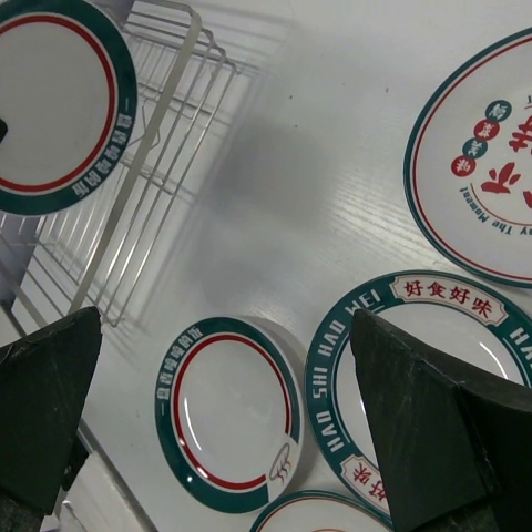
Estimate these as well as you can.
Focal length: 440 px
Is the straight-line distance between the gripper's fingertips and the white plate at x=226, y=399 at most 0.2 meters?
Nope.
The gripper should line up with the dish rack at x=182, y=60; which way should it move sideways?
left
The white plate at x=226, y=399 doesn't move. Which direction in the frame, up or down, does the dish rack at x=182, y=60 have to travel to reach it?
down
